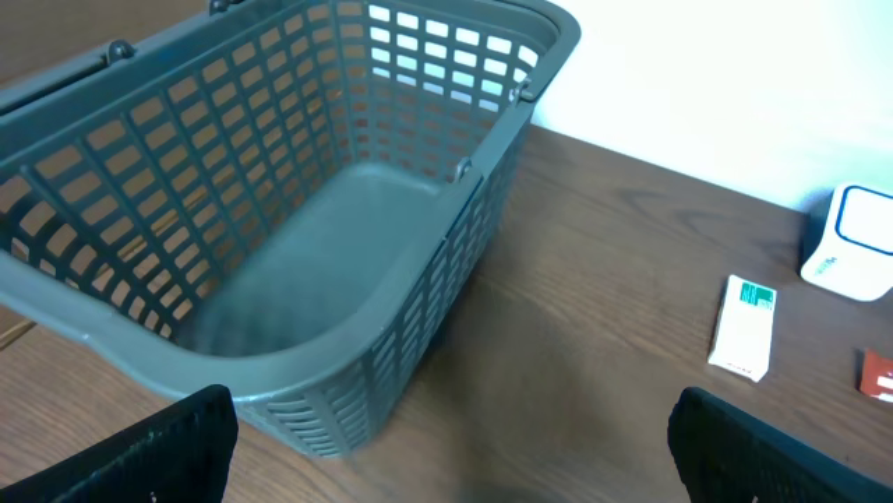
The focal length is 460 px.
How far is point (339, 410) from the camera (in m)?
0.269
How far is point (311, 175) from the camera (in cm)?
56.5
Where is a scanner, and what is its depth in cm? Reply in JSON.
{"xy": [853, 245], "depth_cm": 52.1}
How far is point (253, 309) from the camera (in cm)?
48.2
